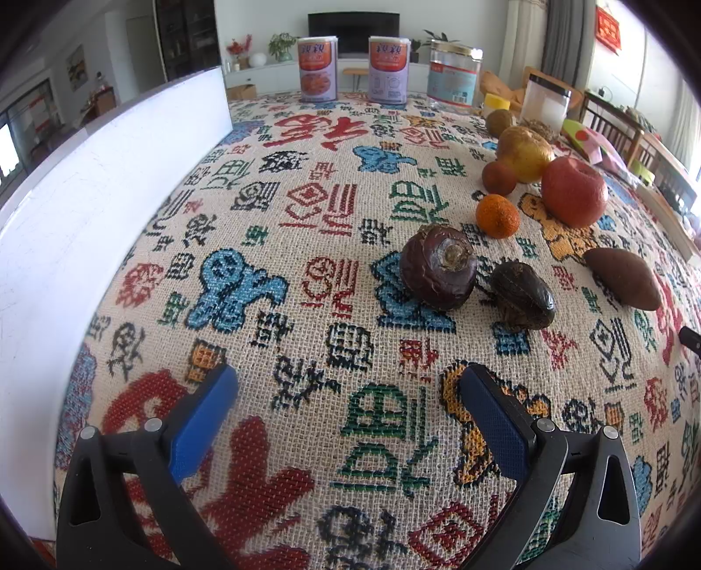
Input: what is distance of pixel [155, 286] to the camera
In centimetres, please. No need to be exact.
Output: 14 centimetres
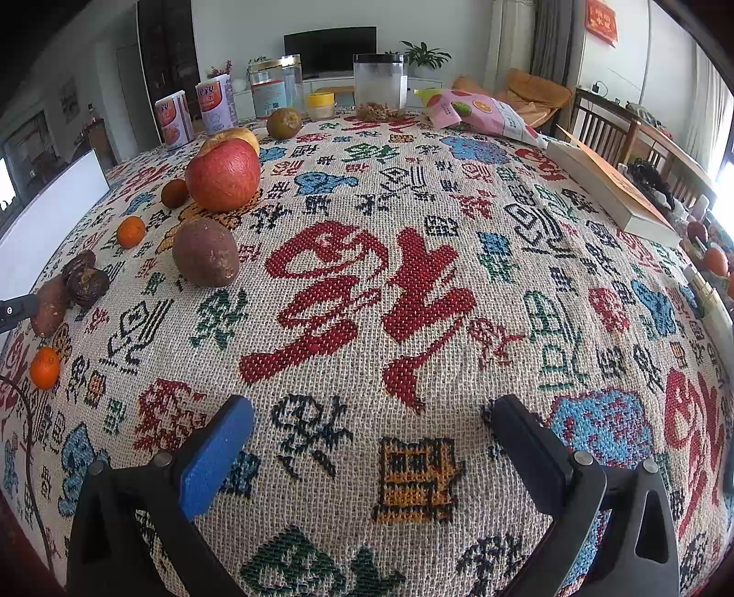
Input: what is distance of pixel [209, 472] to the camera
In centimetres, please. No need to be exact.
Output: 7 centimetres
